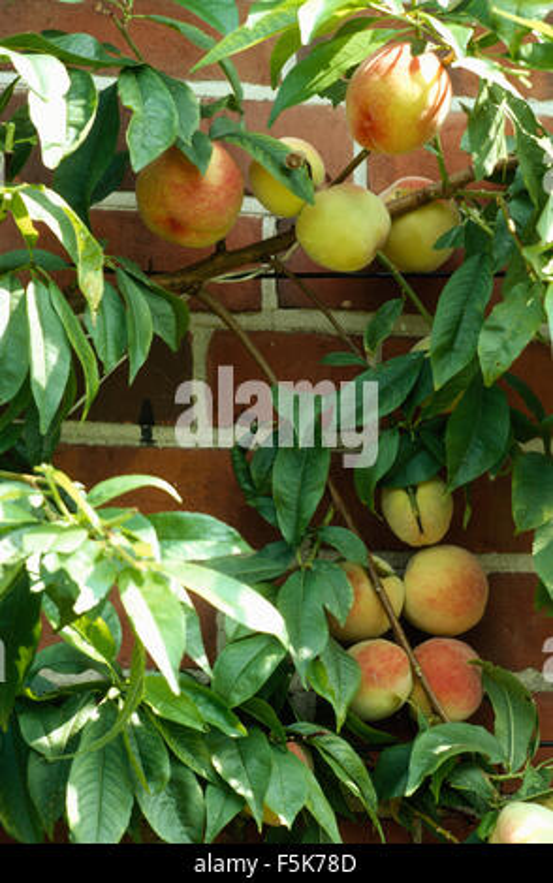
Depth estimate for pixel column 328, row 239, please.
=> 1357 mm
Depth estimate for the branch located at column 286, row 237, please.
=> 1401 mm
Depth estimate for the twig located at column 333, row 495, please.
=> 1408 mm
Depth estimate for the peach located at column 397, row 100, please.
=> 1282 mm
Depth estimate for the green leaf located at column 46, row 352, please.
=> 1210 mm
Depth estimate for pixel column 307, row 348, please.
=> 1451 mm
